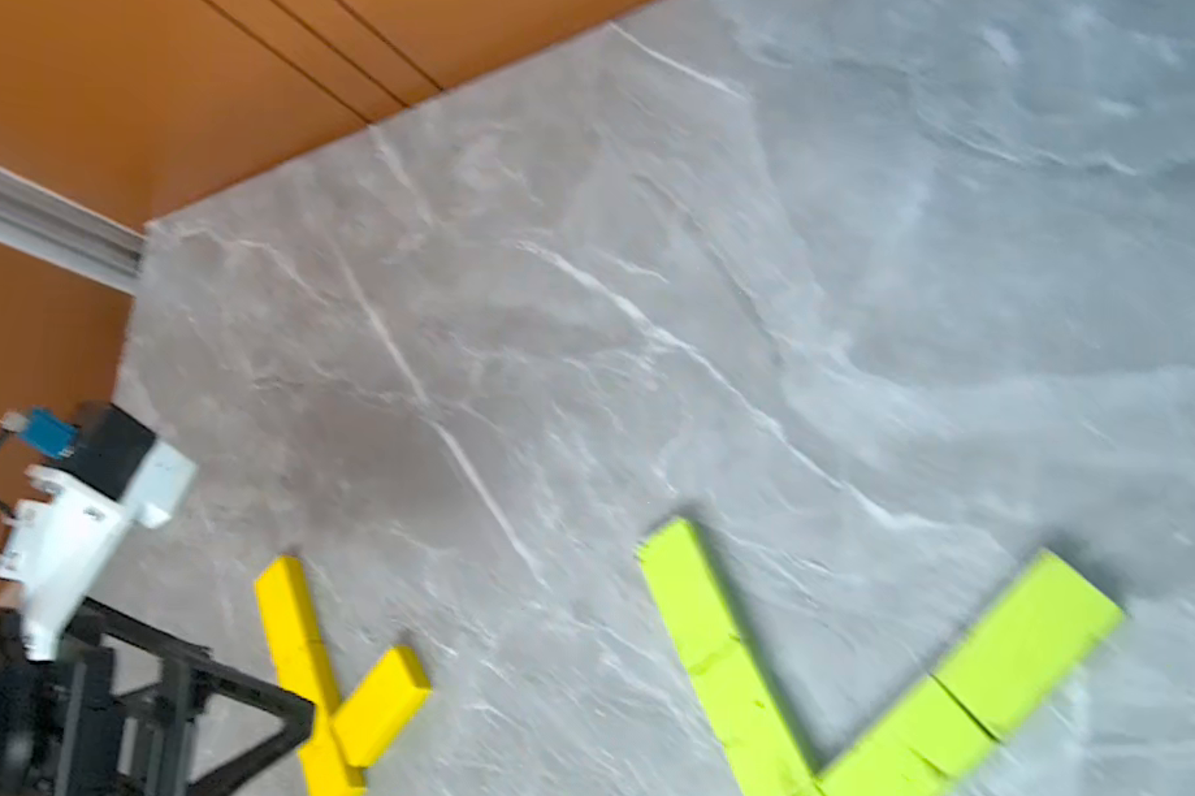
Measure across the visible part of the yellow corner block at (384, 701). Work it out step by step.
True size ≈ 7.0 cm
Endpoints: (342, 753), (418, 661)
Apparent size = sqrt((418 - 342)^2 + (753 - 661)^2) = 119 px
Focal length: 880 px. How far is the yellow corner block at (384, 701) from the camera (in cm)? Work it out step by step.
Depth = focal length * true size / apparent size = 880 * 7.0 / 119 = 51.8 cm
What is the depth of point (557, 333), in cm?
50.5
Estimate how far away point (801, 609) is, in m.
0.380
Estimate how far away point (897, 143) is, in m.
0.412
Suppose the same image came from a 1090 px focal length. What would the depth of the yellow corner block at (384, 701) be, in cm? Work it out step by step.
Depth = focal length * true size / apparent size = 1090 * 7.0 / 119 = 64.1 cm
